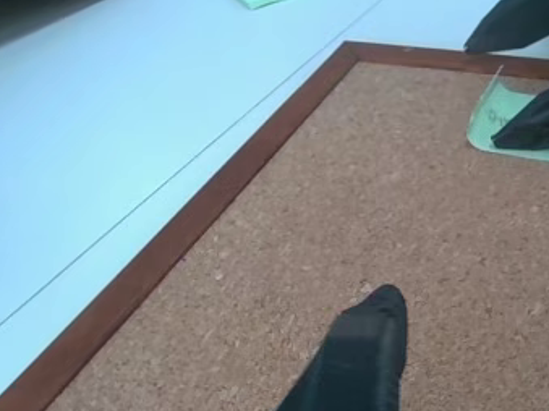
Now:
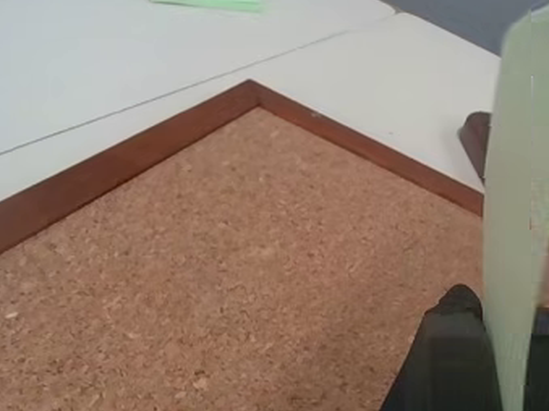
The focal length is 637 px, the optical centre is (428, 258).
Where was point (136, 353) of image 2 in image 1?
[312, 279]
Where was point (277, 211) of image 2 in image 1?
[396, 140]
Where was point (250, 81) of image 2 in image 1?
[346, 43]
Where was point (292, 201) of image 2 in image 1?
[406, 128]
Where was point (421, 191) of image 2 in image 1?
[522, 81]
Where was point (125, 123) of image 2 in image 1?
[260, 115]
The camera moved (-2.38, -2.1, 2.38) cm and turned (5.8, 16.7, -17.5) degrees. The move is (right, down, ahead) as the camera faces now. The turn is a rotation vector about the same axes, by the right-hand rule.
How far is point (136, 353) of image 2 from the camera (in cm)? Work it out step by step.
Match in image 1: (312, 279)
Lens distortion: small
Without the rotation = (312, 279) rotated by (-5.8, -16.7, 17.5) degrees = (93, 279)
Parallax in y = 279 − 353 = -74 px
Pixels from centre = 279 − 258 = 21 px
Depth = (focal length × move down − pixels from centre × move ahead) / parallax = (637 × (-2.1) − 21 × 2.38) / (-74) = (-1337.7 − 49.98) / (-74) = -1387.68 / (-74) = 18.8 cm
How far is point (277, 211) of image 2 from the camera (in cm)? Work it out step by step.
Match in image 1: (396, 140)
Lens distortion: small
Without the rotation = (396, 140) rotated by (-5.8, -16.7, 17.5) degrees = (236, 168)
Parallax in y = 168 − 211 = -43 px
Pixels from centre = 168 − 258 = -90 px
Depth = (focal length × move down − pixels from centre × move ahead) / parallax = (637 × (-2.1) − (-90) × 2.38) / (-43) = (-1337.7 − (-214.2)) / (-43) = -1123.5 / (-43) = 26.1 cm
